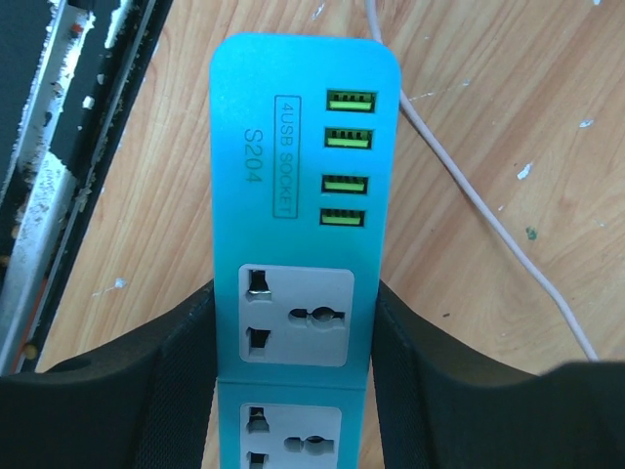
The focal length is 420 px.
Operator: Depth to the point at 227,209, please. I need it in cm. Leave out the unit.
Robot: 11.4
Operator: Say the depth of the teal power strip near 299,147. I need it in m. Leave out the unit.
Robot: 0.108
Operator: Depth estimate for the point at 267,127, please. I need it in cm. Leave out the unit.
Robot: 10.6
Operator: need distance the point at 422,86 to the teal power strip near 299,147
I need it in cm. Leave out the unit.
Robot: 6.3
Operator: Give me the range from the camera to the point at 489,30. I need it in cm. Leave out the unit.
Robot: 14.0
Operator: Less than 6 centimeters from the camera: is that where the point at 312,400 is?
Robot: No.
